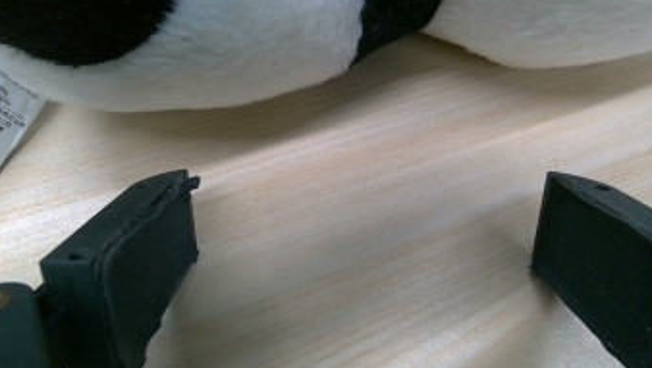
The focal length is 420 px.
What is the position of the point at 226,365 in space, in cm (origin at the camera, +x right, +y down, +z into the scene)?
(-2.2, 4.0, 9.3)

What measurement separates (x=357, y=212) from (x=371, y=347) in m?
0.033

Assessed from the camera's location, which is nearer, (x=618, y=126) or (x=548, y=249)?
(x=548, y=249)

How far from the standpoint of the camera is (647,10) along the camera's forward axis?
8.3 cm

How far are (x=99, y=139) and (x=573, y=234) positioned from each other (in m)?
0.123

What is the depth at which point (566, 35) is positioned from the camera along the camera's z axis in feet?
0.306

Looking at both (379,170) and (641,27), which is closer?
(641,27)

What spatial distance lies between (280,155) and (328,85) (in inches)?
1.16

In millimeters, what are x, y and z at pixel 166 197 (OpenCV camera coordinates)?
(-30, 3, 80)

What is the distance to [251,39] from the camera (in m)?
0.073

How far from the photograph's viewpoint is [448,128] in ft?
0.406

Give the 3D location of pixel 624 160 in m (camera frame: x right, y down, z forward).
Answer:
(0.085, -0.007, 0.118)

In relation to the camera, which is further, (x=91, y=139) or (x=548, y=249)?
(x=91, y=139)

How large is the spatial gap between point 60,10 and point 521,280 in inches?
4.24

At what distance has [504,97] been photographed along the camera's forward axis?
0.130m

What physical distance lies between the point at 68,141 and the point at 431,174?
0.104 m

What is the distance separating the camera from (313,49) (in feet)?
0.265

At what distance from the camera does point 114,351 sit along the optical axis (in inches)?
2.48

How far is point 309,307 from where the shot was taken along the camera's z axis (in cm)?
9.8

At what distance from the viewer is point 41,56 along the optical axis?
2.88 inches
